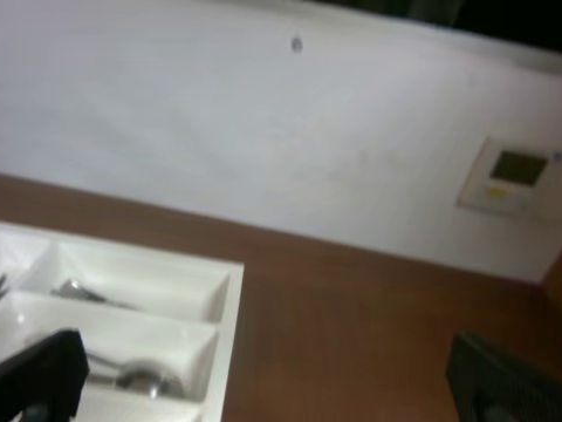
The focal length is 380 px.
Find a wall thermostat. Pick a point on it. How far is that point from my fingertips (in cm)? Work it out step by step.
Where the fingertips would meet: at (261, 349), depth ≈ 9.5 cm
Wall thermostat: at (512, 179), depth ≈ 65.3 cm
Forward = object depth − fingertip depth = 65.3 − 9.5 = 55.8 cm
Right of the fingertips ≈ 43.3 cm
Down from the fingertips ≈ -8.6 cm
Total distance = √(forward² + right² + down²) = √(55.8² + 43.3² + (-8.6)²) = 71.2 cm
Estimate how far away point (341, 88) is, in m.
0.61
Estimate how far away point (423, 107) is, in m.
0.62
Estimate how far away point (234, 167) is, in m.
0.69
